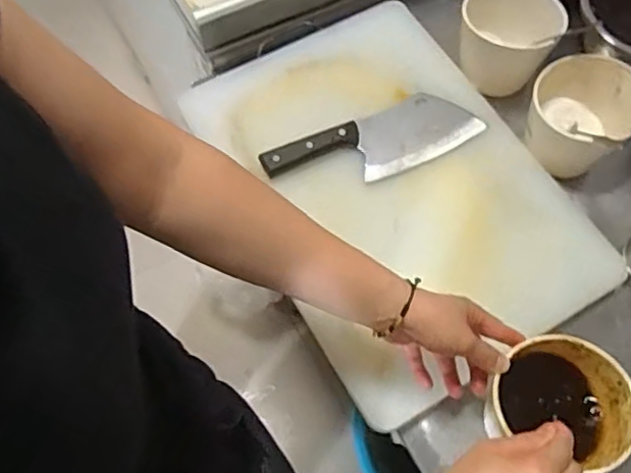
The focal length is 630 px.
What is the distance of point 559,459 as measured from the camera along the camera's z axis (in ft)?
1.442

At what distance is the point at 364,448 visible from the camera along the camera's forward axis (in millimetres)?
1038

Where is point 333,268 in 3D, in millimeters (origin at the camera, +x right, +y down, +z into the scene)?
(14, 24, 476)

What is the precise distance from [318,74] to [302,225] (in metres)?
0.324

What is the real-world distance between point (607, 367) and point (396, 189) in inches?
10.68

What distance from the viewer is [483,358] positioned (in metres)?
0.515

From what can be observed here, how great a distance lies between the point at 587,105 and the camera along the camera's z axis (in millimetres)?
706

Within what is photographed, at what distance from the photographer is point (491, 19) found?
0.691 metres

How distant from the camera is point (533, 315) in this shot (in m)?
0.635

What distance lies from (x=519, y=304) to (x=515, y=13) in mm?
322

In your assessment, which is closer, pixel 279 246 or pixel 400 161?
pixel 279 246

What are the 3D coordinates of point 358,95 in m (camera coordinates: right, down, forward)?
(0.049, -0.162, 0.723)

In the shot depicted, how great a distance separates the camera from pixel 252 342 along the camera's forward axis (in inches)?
55.29

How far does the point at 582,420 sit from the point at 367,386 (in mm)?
190

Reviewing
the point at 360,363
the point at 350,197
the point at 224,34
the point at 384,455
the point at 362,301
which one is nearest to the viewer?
the point at 362,301

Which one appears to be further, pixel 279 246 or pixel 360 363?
pixel 360 363

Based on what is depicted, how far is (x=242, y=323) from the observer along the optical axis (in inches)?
55.61

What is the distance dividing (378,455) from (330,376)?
0.888ft

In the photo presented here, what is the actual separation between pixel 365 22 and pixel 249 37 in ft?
0.480

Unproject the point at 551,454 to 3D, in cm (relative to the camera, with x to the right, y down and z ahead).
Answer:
(16.5, 15.1, 43.9)

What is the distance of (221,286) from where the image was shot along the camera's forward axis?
48.72 inches

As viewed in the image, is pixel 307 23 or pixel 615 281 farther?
pixel 307 23

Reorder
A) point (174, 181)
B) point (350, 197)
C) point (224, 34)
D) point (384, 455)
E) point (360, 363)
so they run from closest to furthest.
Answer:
point (174, 181), point (360, 363), point (350, 197), point (224, 34), point (384, 455)
